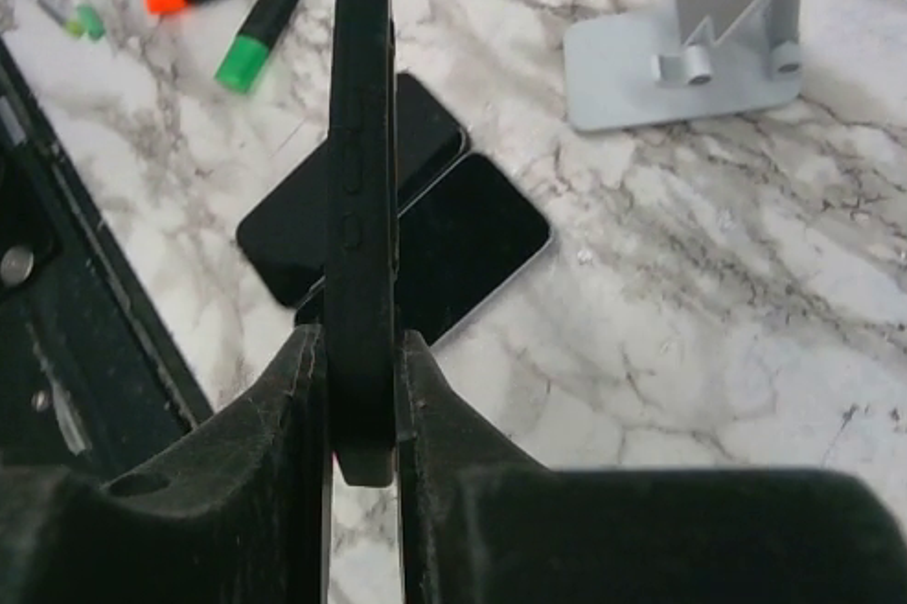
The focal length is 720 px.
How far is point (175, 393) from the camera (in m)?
0.436
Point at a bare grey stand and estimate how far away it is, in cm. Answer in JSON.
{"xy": [727, 4], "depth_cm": 29.1}
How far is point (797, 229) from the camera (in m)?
0.331
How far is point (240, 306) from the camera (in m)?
0.435
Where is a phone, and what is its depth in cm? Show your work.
Position in the image: (363, 151)
Edge pixels: (327, 177), (395, 177)
Size in the image = 395 - 327 = 68 px
Physical size ≈ 1.3 cm
Depth = focal length × physical size / size in the image = 720 × 1.3 / 68 = 13.8 cm
